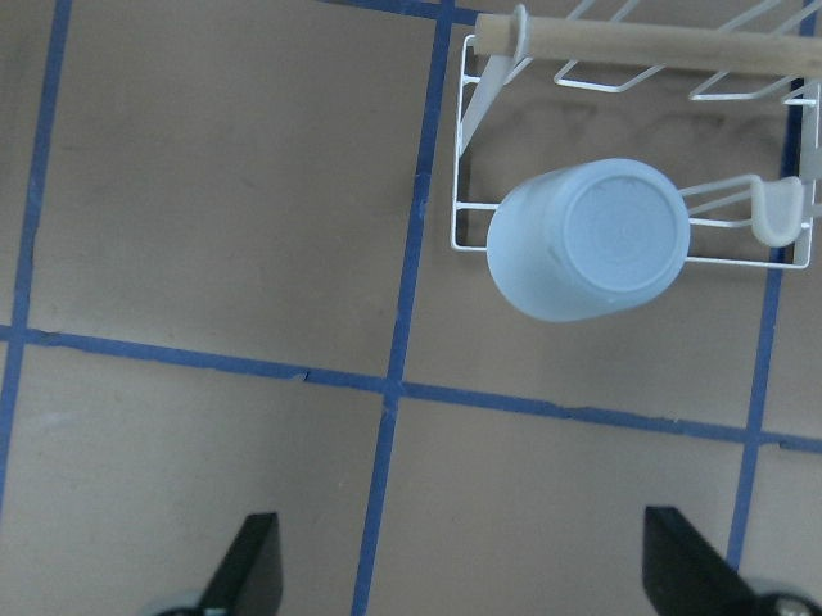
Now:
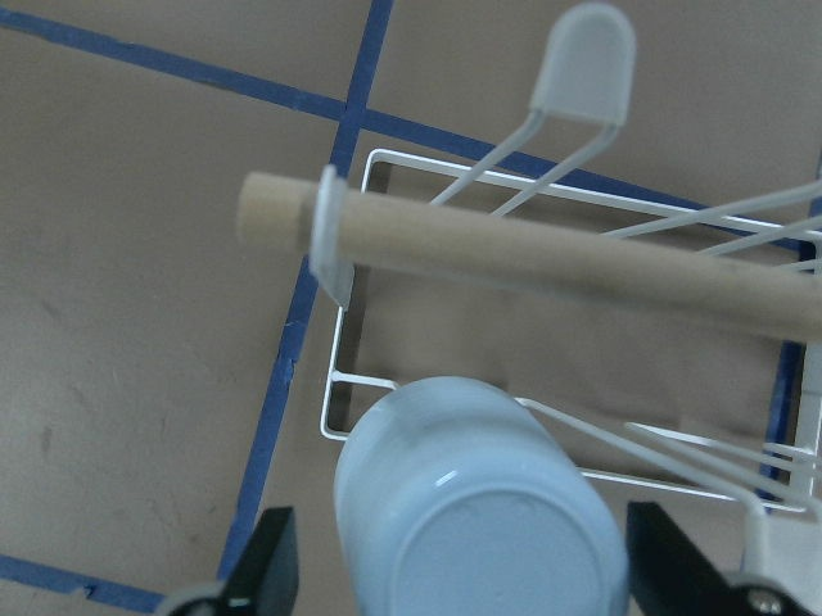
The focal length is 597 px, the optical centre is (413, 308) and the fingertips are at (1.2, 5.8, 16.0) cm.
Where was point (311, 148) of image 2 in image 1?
[418, 41]
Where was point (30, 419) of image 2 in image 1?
[247, 261]
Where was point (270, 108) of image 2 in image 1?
[383, 15]
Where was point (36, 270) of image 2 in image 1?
[234, 156]
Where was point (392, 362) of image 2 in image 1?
[495, 193]
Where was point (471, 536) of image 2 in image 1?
[604, 202]
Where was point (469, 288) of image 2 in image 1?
[546, 131]
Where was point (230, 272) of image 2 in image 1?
[371, 141]
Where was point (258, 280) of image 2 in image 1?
[392, 144]
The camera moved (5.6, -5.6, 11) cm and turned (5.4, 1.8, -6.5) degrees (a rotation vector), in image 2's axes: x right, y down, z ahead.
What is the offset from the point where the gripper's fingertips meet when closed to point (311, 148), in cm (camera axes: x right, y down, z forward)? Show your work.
Same point in image 1: (418, 41)
Lens distortion: small
With the camera's turn undone = (418, 41) rotated by (-5.4, -1.8, 6.5) degrees = (425, 107)
Shift in x = 425 − 311 = 114 px
Pixels from centre = 425 − 413 = 12 px
Depth = (focal length × move right − pixels from centre × move ahead) ÷ shift = (597 × 5.6 − 12 × 11) ÷ 114 = (3343.2 − 132) ÷ 114 = 3211.2 ÷ 114 = 28.2 cm
Right of the camera = (x − centre x) × depth ÷ focal length = (311 − 413) × 28.2 ÷ 597 = -4.8 cm
Down from the camera = (y − centre y) × depth ÷ focal length = (148 − 308) × 28.2 ÷ 597 = -7.6 cm
Offset = (right, down, depth) − fingertips = (-4.8, -7.6, 28.2) − (1.2, 5.8, 16.0) = (-6.0, -13.4, 12.2) cm
If I closed now, would that point be between the fingertips? no
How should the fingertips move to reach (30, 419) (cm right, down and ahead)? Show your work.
Same point in image 1: (247, 261)
Lens distortion: small
With the camera's turn undone = (247, 261) rotated by (-5.4, -1.8, 6.5) degrees = (231, 297)
Shift in x = 231 − 30 = 201 px
Pixels from centre = 231 − 413 = -182 px
Depth = (focal length × move right − pixels from centre × move ahead) ÷ shift = (597 × 5.6 − (-182) × 11) ÷ 201 = (3343.2 − (-2002)) ÷ 201 = 5345.2 ÷ 201 = 26.6 cm
Right of the camera = (x − centre x) × depth ÷ focal length = (30 − 413) × 26.6 ÷ 597 = -17.1 cm
Down from the camera = (y − centre y) × depth ÷ focal length = (419 − 308) × 26.6 ÷ 597 = 4.9 cm
Offset = (right, down, depth) − fingertips = (-17.1, 4.9, 26.6) − (1.2, 5.8, 16.0) = (-18.3, -0.9, 10.6) cm
If I closed now, would that point be between the fingertips? no
